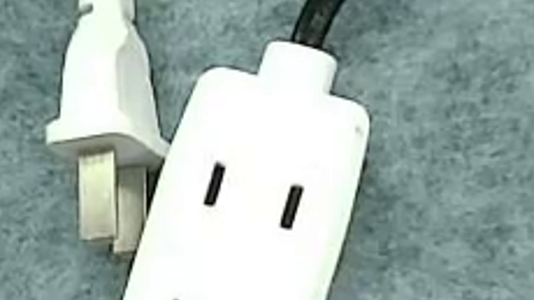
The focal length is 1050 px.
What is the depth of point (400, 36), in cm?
17.0
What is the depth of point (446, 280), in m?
0.170
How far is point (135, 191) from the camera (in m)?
0.169
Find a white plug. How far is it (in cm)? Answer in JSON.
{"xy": [251, 208], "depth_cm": 15.6}
